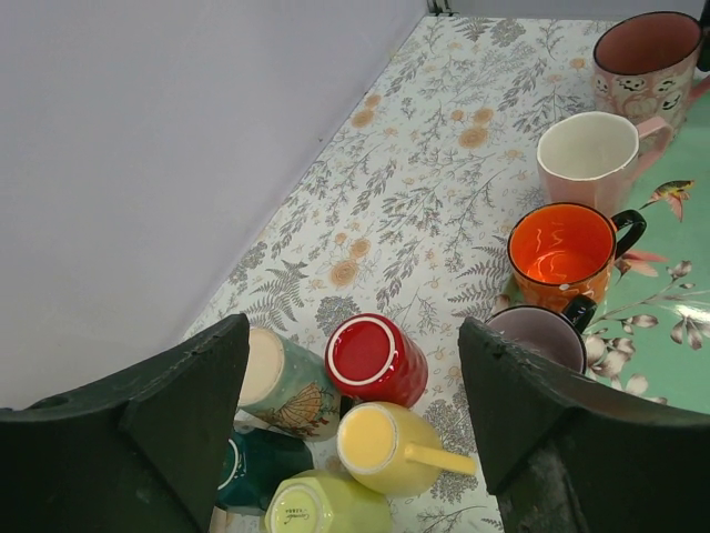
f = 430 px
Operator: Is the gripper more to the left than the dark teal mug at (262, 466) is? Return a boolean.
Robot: false
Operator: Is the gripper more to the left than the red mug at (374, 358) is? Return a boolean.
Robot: true
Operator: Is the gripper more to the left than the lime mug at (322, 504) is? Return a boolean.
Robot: false
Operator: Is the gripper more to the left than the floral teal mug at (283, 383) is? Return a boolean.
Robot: false
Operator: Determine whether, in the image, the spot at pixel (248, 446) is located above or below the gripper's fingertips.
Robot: below
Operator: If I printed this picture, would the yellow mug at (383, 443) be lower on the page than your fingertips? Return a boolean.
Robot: true
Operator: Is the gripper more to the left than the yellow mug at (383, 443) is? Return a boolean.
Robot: true
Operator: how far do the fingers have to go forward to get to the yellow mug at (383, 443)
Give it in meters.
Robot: 0.038
